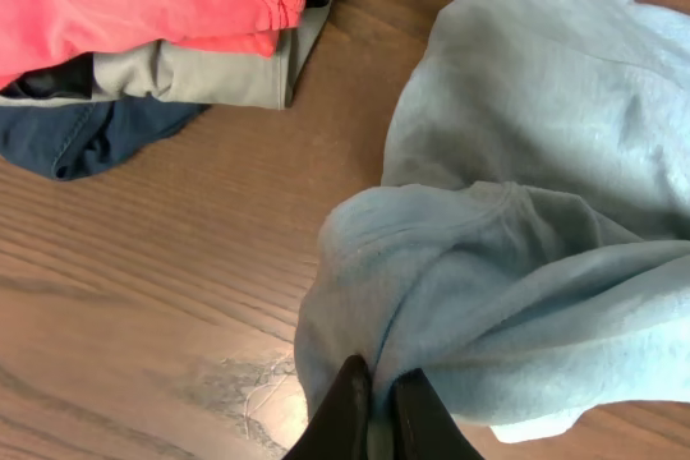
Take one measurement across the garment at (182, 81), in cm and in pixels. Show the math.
True span ≈ 11.2 cm
Opposite edges: (96, 100), (309, 55)
Span in pixels = √((309 − 96)² + (100 − 55)²) = 218 px
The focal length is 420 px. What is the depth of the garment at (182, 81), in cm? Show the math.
Distance from the camera = focal length × true span / span in pixels = 420 × 11.2 / 218 = 21.6 cm
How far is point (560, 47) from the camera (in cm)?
23.0
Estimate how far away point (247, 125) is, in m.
0.243
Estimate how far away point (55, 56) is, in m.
0.169
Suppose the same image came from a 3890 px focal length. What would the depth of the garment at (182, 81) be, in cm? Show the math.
Distance from the camera = focal length × true span / span in pixels = 3890 × 11.2 / 218 = 199.9 cm
